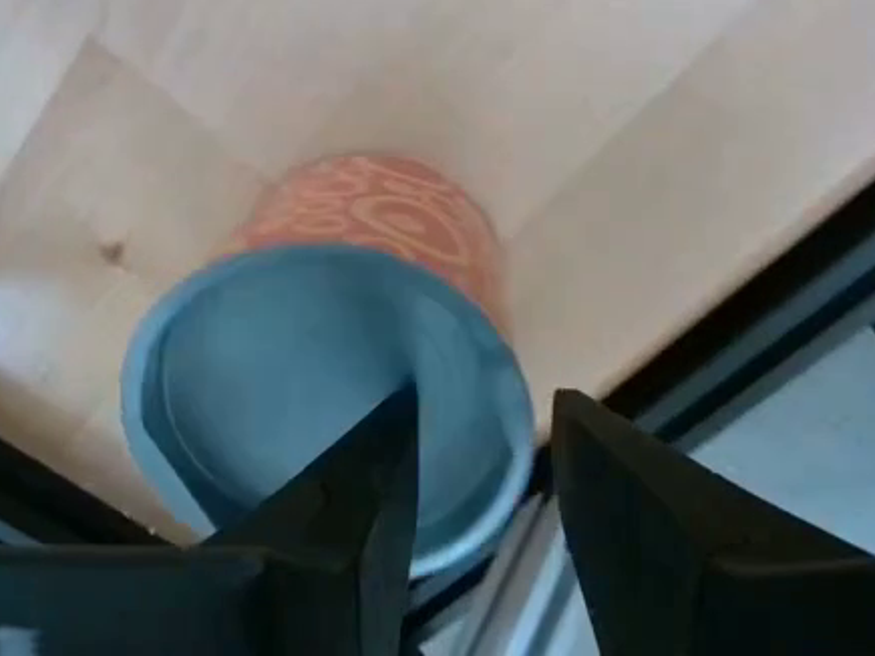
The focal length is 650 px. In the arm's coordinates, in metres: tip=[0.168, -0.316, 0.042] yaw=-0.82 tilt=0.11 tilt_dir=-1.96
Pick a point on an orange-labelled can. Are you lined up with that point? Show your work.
Orange-labelled can: pixel (357, 314)
Where the gripper would land: (482, 413)
Gap right in the picture: about -0.020 m
Gap up in the picture: about 0.018 m
Picture right, in the arm's axes = (cos(yaw), sin(yaw)) = (cos(-0.82), sin(-0.82)) = (0.682, -0.731)
Picture up, in the arm's axes = (-sin(yaw), cos(yaw)) = (0.731, 0.682)
Move = gap right * picture right + gap up * picture up = -0.020 * (0.682, -0.731) + 0.018 * (0.731, 0.682) = (0.000, 0.027) m
Target = tip + move = (0.168, -0.316) + (0.000, 0.027) = (0.168, -0.289) m
Distance to move = sqrt(0.000^2 + 0.027^2) = 0.027 m
Lined up (within 0.02 m)? 0.027 >= 0.02, so no
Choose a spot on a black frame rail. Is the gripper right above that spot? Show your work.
Black frame rail: pixel (779, 314)
Where the gripper would land: (482, 413)
Gap right in the picture: about 0.077 m
Gap up in the picture: about -0.006 m, after correcting for the viewing angle (in raw pixels, the point is above the landing spot)
Picture right, in the arm's axes = (cos(yaw), sin(yaw)) = (cos(-0.82), sin(-0.82)) = (0.682, -0.731)
Picture up, in the arm's axes = (-sin(yaw), cos(yaw)) = (0.731, 0.682)
Move = gap right * picture right + gap up * picture up = 0.077 * (0.682, -0.731) + (-0.006) * (0.731, 0.682) = (0.048, -0.060) m
Target = tip + move = (0.168, -0.316) + (0.048, -0.060) = (0.216, -0.376) m
Distance to move = sqrt(0.048^2 + (-0.060)^2) = 0.077 m
Lined up (within 0.02 m)? 0.077 >= 0.02, so no
